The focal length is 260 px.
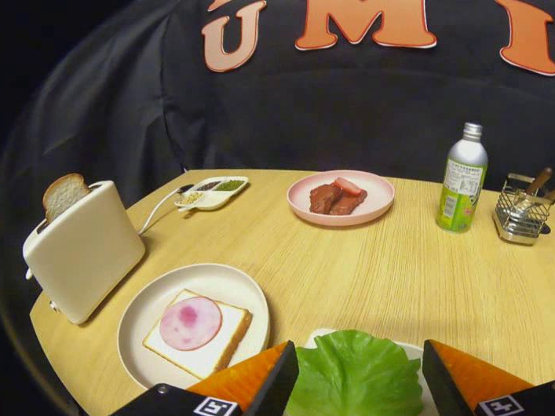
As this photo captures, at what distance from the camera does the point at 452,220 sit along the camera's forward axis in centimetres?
32.5

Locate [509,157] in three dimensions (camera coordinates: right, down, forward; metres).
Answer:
(0.529, -0.171, 0.420)

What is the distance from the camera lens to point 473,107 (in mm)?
425

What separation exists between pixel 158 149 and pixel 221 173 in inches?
19.27

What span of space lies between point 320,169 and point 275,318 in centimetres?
57.9

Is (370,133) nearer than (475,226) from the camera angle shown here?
No

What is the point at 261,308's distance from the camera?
263 millimetres

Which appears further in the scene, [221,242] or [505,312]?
[221,242]

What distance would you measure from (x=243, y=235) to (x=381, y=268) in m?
0.242

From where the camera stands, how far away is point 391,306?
250 millimetres

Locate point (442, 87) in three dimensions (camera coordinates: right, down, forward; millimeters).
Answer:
(340, -344, 449)

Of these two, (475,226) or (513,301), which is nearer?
(513,301)

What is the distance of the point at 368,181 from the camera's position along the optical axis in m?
0.518

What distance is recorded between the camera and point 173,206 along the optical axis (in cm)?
63.5

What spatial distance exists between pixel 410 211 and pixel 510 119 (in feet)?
1.244

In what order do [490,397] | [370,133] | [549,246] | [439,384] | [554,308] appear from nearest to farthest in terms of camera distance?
[490,397], [439,384], [554,308], [549,246], [370,133]

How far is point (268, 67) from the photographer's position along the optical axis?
68.2 cm

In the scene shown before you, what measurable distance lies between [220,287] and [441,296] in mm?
280

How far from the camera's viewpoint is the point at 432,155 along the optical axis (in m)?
0.546

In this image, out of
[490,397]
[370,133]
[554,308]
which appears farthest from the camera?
[370,133]

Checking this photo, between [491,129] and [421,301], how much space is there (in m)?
0.508

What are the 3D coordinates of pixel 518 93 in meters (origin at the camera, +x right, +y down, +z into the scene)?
(0.491, -0.342, 0.335)

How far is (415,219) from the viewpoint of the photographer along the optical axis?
15.53 inches
